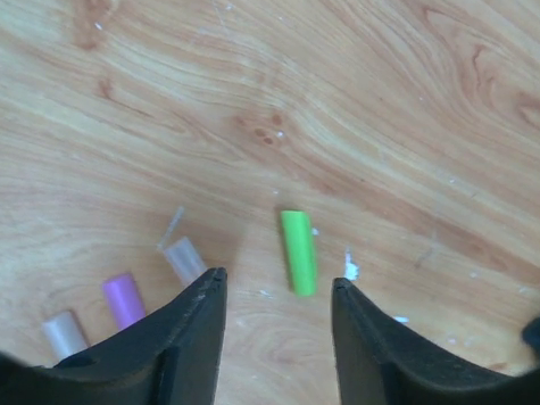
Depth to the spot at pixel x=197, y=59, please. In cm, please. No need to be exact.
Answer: 21 cm.
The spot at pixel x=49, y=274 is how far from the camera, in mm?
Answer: 186 mm.
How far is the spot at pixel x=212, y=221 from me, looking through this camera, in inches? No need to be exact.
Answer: 8 in.
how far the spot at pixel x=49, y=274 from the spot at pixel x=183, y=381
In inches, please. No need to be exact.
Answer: 5 in.
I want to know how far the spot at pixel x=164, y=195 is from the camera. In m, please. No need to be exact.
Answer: 0.20 m.
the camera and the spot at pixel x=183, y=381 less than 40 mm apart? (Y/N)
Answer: N.
